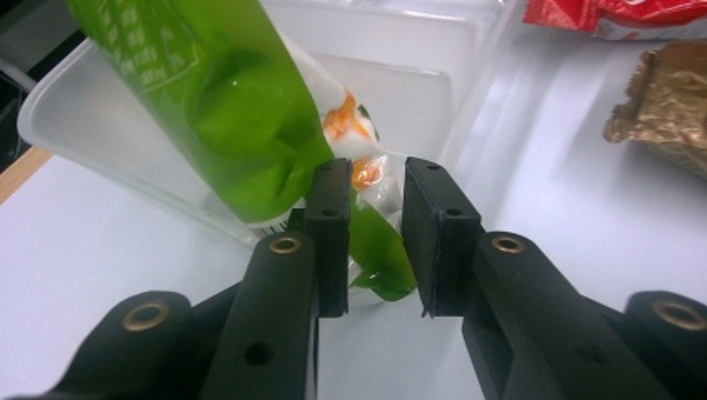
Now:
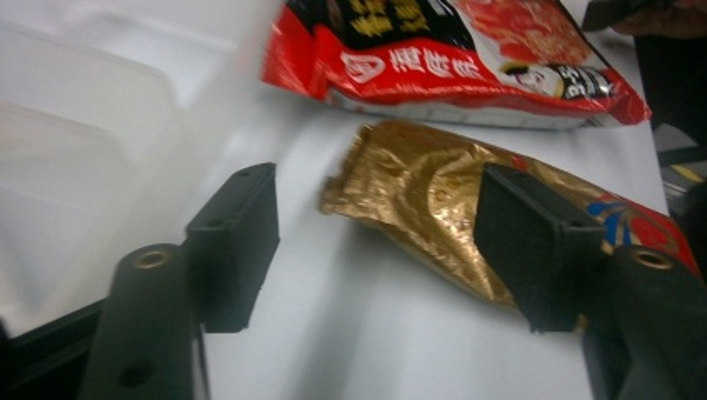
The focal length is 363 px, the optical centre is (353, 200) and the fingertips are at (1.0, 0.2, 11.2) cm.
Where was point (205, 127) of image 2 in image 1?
[485, 72]
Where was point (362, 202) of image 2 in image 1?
[663, 127]
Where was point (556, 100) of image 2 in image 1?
out of view
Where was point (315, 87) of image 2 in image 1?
[584, 18]
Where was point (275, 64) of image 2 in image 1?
[541, 2]
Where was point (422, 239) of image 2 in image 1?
out of view
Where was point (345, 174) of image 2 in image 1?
[636, 101]
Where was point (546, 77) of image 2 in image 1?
out of view
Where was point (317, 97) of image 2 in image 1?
[585, 29]
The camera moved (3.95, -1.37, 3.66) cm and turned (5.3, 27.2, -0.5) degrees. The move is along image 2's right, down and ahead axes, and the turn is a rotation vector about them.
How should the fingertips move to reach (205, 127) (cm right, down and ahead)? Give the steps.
In image 1: (485, 72)
Lens distortion: small
With the camera's turn undone = (485, 72) rotated by (-5.3, -27.2, 0.5) degrees = (307, 115)
Shift in x = 307 − 205 = 102 px
Pixels from centre = 307 − 353 = -46 px
Depth = (focal length × move right − pixels from centre × move ahead) / shift = (363 × 3.95 − (-46) × 3.66) / 102 = (1433.85 − (-168.36)) / 102 = 1602.21 / 102 = 15.7 cm
Right of the camera = (x − centre x) × depth / focal length = (205 − 353) × 15.7 / 363 = -6.4 cm
Down from the camera = (y − centre y) × depth / focal length = (127 − 200) × 15.7 / 363 = -3.2 cm
From the fingertips = (right, down, depth) − fingertips = (-6.4, -3.2, 15.7) − (1.0, 0.2, 11.2) = (-7.4, -3.4, 4.5) cm
Between the fingers? no
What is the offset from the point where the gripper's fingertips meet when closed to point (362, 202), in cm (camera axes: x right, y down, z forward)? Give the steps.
In image 1: (663, 127)
Lens distortion: small
With the camera's turn undone = (663, 127) rotated by (-5.3, -27.2, 0.5) degrees = (437, 175)
Shift in x = 437 − 362 = 75 px
Pixels from centre = 437 − 353 = 84 px
Depth = (focal length × move right − pixels from centre × move ahead) / shift = (363 × 3.95 − 84 × 3.66) / 75 = (1433.85 − 307.44) / 75 = 1126.41 / 75 = 15.0 cm
Right of the camera = (x − centre x) × depth / focal length = (362 − 353) × 15.0 / 363 = 0.4 cm
Down from the camera = (y − centre y) × depth / focal length = (202 − 200) × 15.0 / 363 = 0.1 cm
From the fingertips = (right, down, depth) − fingertips = (0.4, 0.1, 15.0) − (1.0, 0.2, 11.2) = (-0.6, -0.1, 3.8) cm
Between the fingers? no
